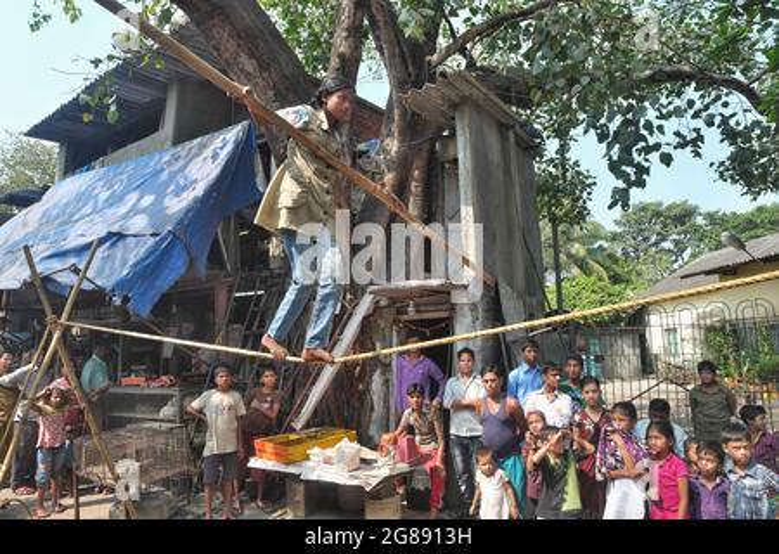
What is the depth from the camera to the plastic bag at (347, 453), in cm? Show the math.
Opposite edges: (346, 439), (346, 471)
Real span across the view ≈ 25.4 cm
Span in pixels = 471 - 439 = 32 px
Focal length ≈ 580 px
Depth = focal length * real span / span in pixels = 580 * 25.4 / 32 = 460.4 cm
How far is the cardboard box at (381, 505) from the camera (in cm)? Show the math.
Opposite edges: (364, 507), (402, 506)
Real span across the view ≈ 32.5 cm
Span in pixels = sqrt((402 - 364)^2 + (507 - 506)^2) = 38 px
Depth = focal length * real span / span in pixels = 580 * 32.5 / 38 = 496.1 cm
